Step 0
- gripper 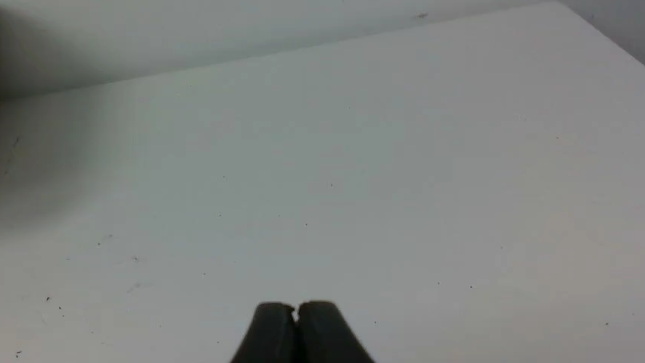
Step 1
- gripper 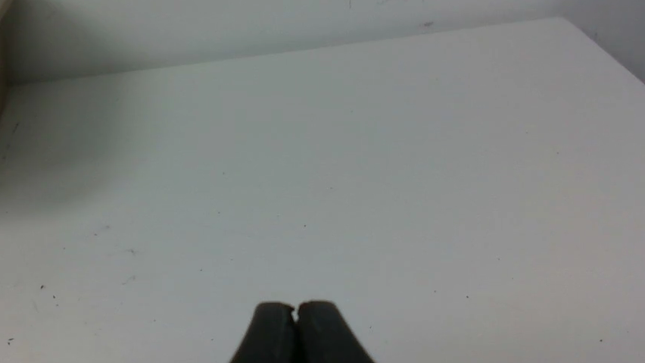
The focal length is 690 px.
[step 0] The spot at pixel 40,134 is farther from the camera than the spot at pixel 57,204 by 3.0 inches.
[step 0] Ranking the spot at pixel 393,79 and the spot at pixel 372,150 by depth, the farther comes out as the spot at pixel 393,79.
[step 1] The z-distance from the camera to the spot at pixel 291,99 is 20.4 inches.
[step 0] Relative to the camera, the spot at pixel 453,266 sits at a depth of 14.0 inches.
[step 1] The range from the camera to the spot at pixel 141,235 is 15.5 inches.
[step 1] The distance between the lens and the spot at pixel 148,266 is 14.6 inches.
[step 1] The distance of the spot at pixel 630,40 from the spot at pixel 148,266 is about 19.2 inches.
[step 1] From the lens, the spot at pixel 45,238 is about 15.6 inches away.
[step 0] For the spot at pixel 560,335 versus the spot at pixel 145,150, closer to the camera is the spot at pixel 560,335.
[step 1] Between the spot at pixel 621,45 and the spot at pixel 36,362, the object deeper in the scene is the spot at pixel 621,45.
